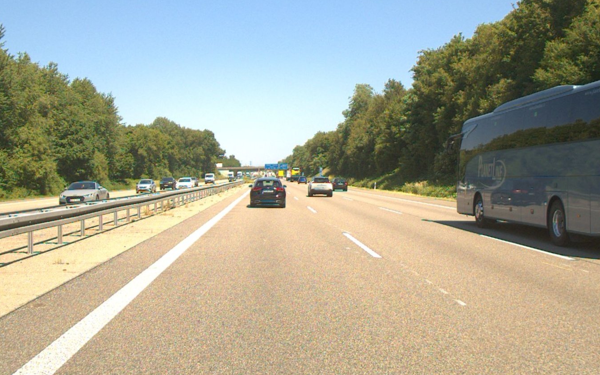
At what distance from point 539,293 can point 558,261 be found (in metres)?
3.94

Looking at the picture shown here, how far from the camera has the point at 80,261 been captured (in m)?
12.1

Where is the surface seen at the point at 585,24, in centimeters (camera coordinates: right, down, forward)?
(1570, -857, 3989)

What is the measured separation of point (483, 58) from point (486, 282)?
54806 millimetres

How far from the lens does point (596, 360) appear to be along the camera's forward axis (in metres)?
6.03

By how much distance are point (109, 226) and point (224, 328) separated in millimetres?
14711

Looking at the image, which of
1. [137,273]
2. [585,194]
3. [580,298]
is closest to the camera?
[580,298]

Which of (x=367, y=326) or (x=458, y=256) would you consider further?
(x=458, y=256)

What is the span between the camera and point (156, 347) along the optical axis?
630 centimetres

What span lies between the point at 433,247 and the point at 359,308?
298 inches

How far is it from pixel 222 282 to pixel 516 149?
12.2 m

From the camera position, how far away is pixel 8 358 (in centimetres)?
586

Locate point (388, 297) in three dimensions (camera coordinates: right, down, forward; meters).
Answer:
(1.09, 1.29, 8.91)

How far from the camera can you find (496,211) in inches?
846

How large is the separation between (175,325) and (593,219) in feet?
35.4

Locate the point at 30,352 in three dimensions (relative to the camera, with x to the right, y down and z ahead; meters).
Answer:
(-2.27, 1.33, 6.04)

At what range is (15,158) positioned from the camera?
256 ft

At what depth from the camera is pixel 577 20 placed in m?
44.1

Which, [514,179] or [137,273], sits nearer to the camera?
[137,273]

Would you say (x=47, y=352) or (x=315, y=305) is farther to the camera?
(x=315, y=305)

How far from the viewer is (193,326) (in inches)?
282

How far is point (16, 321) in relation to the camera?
23.9 ft

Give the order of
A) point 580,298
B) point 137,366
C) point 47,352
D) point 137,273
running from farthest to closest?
1. point 137,273
2. point 580,298
3. point 47,352
4. point 137,366
